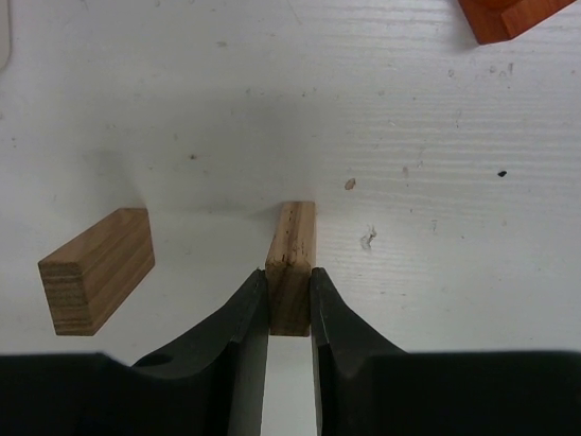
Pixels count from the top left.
How far does the short block at (292, 244) lie from the point of view of this shot? Answer 'none' if you can't see it.
14.8 cm.
